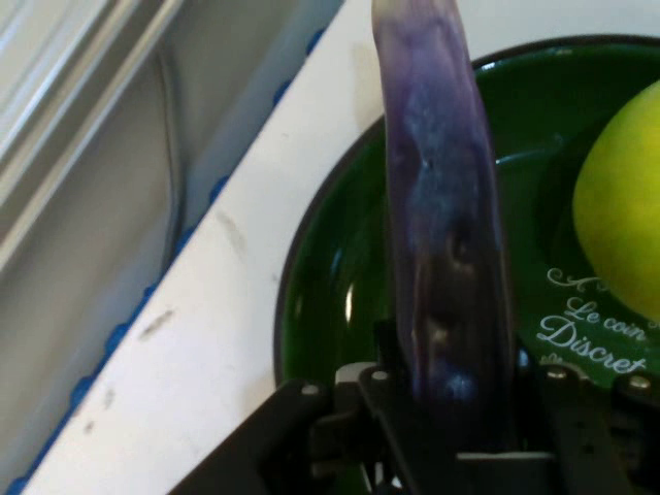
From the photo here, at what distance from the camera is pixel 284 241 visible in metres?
0.281

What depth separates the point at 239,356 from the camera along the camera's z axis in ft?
0.902

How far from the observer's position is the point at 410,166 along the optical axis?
0.154 m

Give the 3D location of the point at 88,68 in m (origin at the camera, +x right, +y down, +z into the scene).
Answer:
(-0.138, -0.102, 0.358)

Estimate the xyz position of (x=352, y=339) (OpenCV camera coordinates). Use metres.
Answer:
(0.009, 0.038, 0.255)

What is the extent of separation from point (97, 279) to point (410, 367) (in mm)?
492

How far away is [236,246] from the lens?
0.285m

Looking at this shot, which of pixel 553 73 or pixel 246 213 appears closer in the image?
pixel 553 73

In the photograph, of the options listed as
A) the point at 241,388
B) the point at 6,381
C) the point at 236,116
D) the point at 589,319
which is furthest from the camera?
the point at 236,116

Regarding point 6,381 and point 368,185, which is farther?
point 6,381

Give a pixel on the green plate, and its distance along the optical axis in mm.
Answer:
(335,279), 255 mm

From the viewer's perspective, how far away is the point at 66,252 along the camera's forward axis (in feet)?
1.703

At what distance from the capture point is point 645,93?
0.642 ft

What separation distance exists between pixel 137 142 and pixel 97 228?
82mm

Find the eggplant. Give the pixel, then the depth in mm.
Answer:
(443, 206), 151 mm

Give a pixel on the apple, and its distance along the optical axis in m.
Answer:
(624, 221), 0.186 m

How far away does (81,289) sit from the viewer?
22.29 inches

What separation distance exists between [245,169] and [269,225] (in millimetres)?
30

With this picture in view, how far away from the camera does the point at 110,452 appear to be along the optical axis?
280 millimetres

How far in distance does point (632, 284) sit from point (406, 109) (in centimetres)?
9.2
